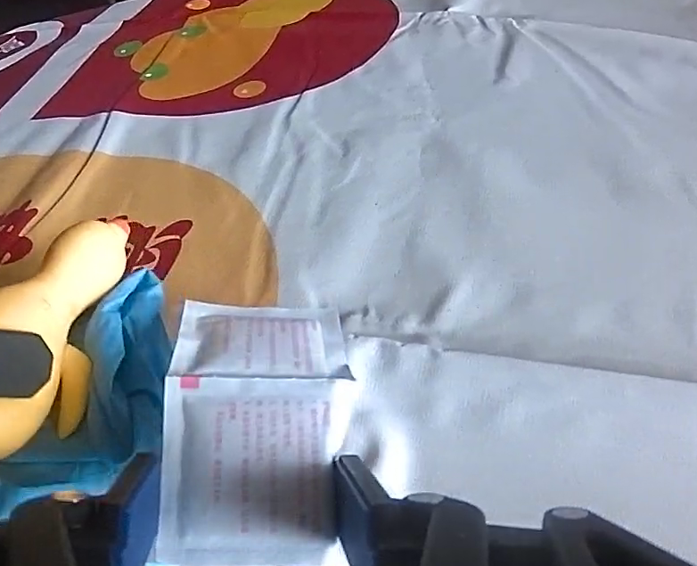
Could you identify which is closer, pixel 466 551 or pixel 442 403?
pixel 466 551

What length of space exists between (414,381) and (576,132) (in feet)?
0.58

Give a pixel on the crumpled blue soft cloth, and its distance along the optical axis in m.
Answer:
(123, 403), 0.191 m

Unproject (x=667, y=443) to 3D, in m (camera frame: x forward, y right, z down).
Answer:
(0.192, 0.104, 0.049)

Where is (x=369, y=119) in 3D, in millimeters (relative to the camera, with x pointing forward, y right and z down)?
(338, 12, -84)

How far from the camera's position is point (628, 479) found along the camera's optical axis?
18.7 cm

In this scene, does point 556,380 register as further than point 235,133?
No

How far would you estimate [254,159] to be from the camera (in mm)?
322

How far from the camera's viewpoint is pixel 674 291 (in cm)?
24.3

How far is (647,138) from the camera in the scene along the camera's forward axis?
1.023 feet

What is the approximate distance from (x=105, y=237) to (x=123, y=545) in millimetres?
143

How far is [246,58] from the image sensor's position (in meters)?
0.40

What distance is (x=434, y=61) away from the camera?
37.6 centimetres

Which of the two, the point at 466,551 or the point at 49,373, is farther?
the point at 49,373

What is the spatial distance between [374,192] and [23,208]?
0.582 feet

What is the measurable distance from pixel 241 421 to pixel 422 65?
0.29 m

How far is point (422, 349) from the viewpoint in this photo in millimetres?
222

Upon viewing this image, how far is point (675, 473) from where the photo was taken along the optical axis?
185 millimetres
